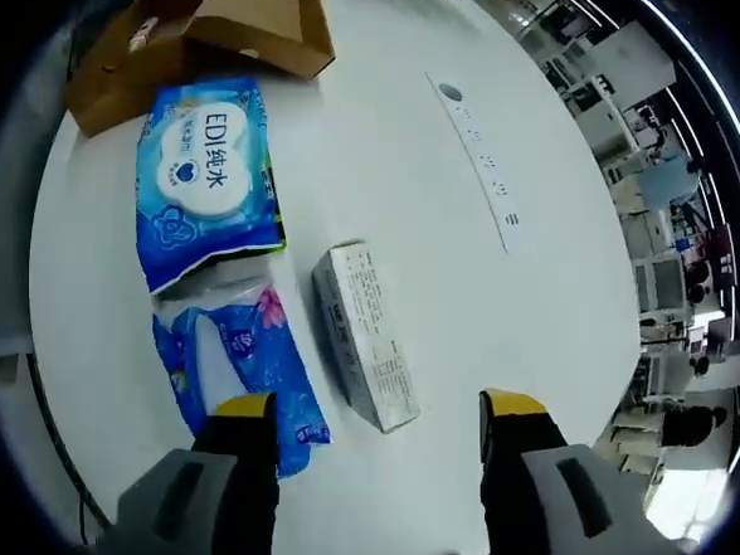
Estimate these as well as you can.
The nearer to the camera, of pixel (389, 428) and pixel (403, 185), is pixel (389, 428).
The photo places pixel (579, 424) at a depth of 30.0 cm.
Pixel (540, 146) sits 37.5 cm from the camera.
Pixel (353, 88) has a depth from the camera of 25.6 cm.
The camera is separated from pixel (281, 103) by 22.4 cm.
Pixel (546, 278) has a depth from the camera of 30.5 cm.
